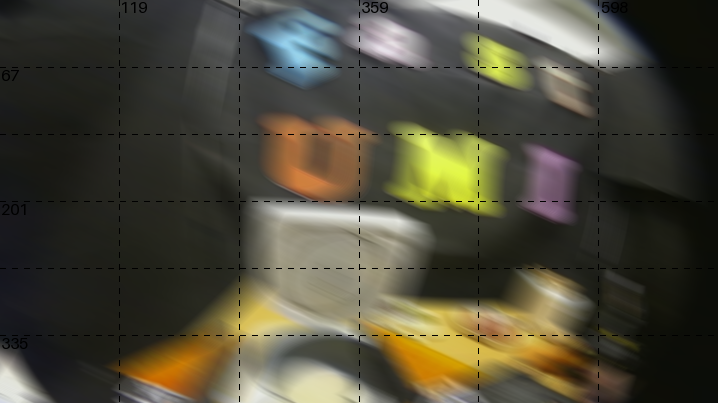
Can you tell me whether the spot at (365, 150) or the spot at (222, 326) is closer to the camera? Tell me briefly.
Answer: The spot at (222, 326).
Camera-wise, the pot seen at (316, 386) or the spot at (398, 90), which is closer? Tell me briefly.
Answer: Looks like the pot seen at (316, 386).
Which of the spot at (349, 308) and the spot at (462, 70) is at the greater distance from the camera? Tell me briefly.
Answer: My answer is the spot at (462, 70).
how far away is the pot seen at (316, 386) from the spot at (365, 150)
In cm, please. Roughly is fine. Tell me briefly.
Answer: Just about 79 cm.
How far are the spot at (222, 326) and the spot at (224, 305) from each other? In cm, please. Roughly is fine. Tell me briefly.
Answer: My estimate is 47 cm.
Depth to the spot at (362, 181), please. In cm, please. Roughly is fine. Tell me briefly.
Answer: Approximately 90 cm.
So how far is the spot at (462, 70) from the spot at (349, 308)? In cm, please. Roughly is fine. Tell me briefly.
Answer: roughly 100 cm
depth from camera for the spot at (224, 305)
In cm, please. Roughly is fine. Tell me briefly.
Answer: About 92 cm from the camera.
